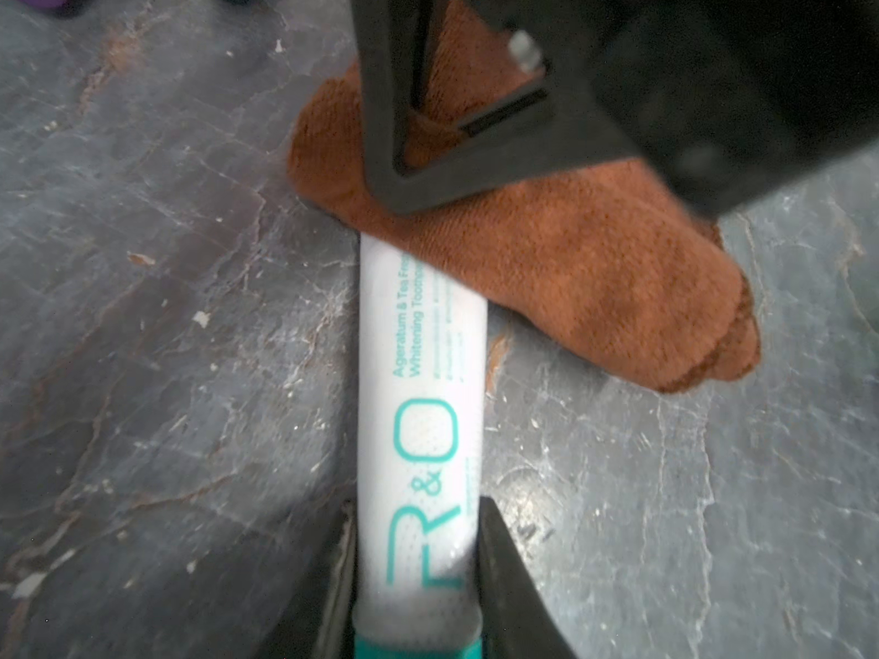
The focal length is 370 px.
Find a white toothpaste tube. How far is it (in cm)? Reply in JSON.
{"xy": [422, 322], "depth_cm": 9.7}
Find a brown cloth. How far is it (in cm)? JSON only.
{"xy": [581, 249], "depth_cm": 10.0}
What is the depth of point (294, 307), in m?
0.114
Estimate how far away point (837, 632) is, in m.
0.119
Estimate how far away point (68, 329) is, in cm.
9.7
